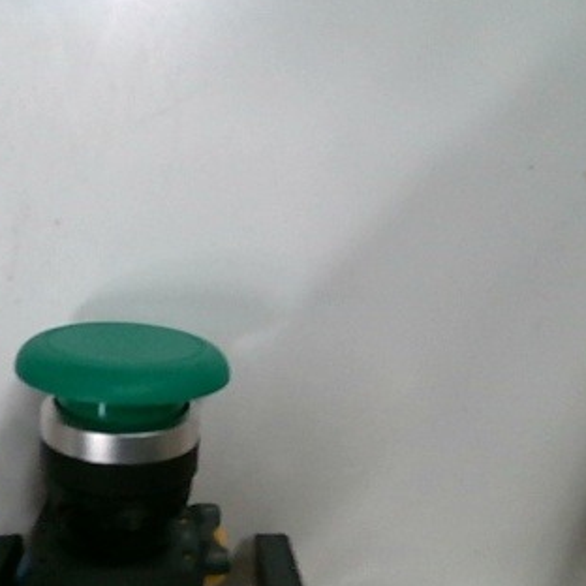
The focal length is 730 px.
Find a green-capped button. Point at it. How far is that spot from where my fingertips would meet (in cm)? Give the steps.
Where the fingertips would meet: pixel (138, 573), depth ≈ 16.4 cm
Green-capped button: pixel (117, 376), depth ≈ 11.8 cm
Ahead = object depth - fingertip depth = 11.8 - 16.4 = -4.6 cm
Right of the fingertips ≈ 0.0 cm
Down from the fingertips ≈ -4.9 cm
Total distance = sqrt(ahead^2 + right^2 + down^2) = sqrt((-4.6)^2 + 0.0^2 + (-4.9)^2) = 6.7 cm
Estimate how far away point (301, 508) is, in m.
0.157
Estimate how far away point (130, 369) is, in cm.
11.9
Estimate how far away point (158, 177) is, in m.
0.143
